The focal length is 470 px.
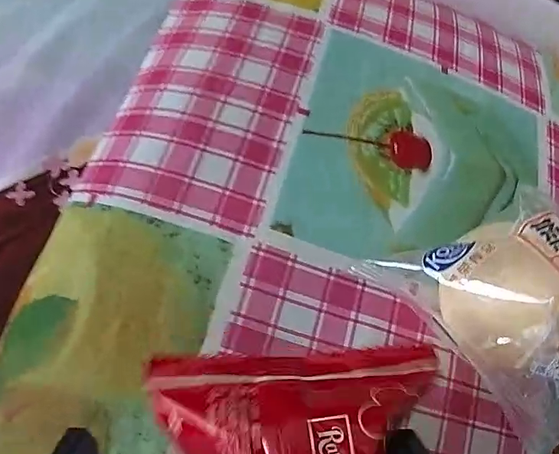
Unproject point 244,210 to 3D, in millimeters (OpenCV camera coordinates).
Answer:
(-13, -6, 173)

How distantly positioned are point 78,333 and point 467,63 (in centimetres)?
22.3

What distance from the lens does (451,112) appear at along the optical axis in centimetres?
21.0

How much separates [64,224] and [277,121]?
0.093m

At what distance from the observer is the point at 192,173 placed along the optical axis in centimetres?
17.6

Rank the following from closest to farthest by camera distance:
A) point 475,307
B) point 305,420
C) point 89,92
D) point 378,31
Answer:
1. point 305,420
2. point 475,307
3. point 89,92
4. point 378,31

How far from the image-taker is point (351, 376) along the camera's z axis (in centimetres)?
10.7

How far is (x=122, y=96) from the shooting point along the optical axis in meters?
0.193

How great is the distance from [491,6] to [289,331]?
0.851 feet

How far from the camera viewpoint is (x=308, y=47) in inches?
8.33

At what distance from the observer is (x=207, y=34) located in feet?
0.682

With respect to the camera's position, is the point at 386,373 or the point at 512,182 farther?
the point at 512,182

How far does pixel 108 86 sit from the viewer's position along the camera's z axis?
0.196m

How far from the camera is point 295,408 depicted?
0.329 feet

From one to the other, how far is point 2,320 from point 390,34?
0.218 meters

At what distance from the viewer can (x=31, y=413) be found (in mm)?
130

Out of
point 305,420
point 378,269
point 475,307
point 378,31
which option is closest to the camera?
point 305,420

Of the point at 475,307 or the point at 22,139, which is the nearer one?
the point at 475,307

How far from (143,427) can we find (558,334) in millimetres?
132

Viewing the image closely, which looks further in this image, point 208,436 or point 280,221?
point 280,221

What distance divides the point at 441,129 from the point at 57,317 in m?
0.177

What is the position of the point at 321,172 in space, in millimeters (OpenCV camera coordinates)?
(16, -22, 185)

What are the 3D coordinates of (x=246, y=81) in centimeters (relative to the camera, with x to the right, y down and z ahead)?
(-1.3, -6.4, 19.8)
